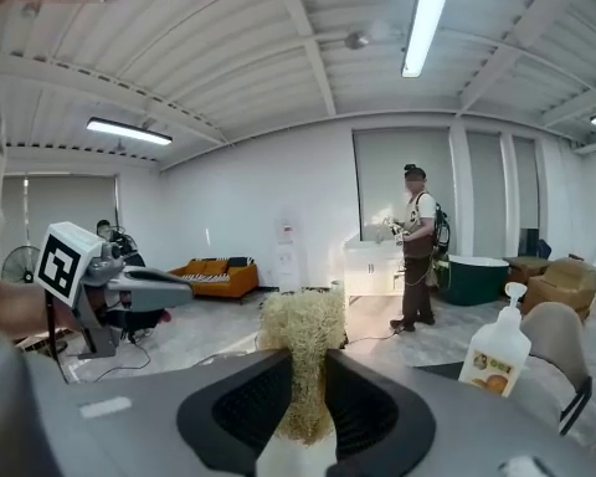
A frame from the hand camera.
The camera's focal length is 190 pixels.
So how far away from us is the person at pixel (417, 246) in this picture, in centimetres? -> ~142.9 centimetres
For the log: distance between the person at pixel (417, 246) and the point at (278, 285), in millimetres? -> ~2302 millimetres
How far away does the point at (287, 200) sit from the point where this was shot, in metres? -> ~2.928 metres
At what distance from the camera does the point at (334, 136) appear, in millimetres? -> ~2602 millimetres
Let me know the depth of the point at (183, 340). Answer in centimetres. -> ~183.7 centimetres
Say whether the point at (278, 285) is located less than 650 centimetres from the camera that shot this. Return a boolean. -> True
